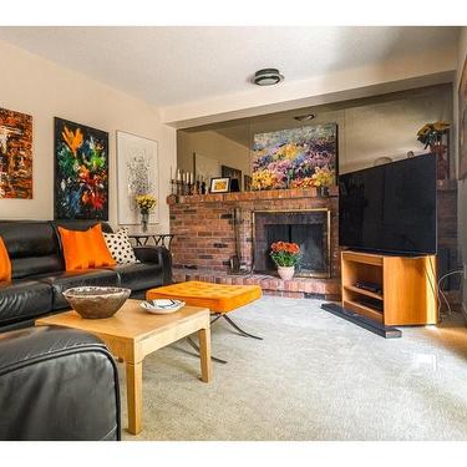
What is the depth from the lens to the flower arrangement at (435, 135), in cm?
369.7
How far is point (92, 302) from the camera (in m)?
1.771
